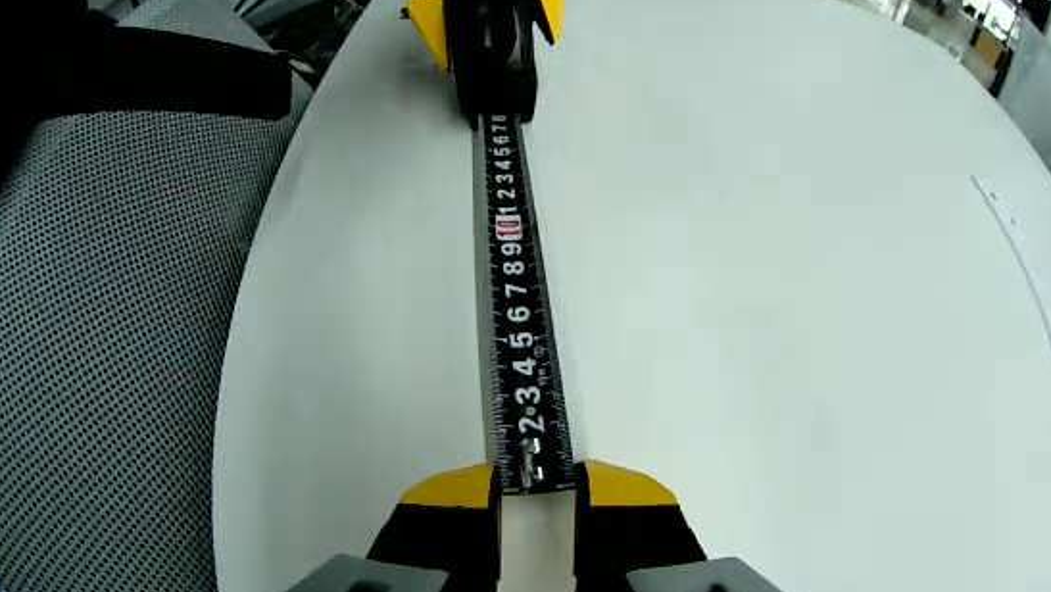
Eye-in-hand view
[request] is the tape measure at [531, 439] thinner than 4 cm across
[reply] yep
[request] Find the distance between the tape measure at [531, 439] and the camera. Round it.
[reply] 12 cm
